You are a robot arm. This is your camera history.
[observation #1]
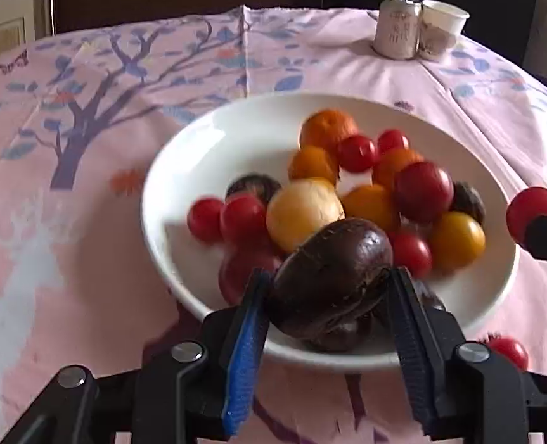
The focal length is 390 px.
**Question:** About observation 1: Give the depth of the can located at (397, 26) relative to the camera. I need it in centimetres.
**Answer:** 48.1cm.

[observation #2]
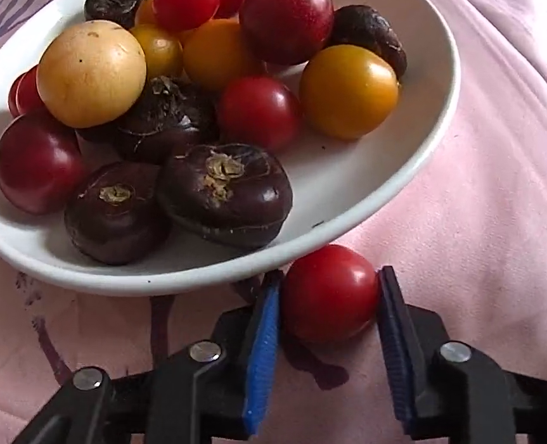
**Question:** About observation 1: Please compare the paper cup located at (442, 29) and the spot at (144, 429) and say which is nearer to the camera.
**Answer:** The spot at (144, 429).

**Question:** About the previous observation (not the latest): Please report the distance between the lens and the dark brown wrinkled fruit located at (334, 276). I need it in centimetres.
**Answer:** 9.9cm.

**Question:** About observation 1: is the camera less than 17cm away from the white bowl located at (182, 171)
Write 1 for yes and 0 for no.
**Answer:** 0

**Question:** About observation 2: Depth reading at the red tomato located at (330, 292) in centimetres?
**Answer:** 10.7cm.

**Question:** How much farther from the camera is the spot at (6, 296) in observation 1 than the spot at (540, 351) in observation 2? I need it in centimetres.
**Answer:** 10.8cm.

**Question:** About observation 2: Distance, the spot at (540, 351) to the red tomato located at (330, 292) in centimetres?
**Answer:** 8.1cm.

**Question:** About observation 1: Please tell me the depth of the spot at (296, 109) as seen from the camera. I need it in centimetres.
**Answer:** 33.9cm.

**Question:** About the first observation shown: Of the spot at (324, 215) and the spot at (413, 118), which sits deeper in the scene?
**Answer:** The spot at (413, 118).

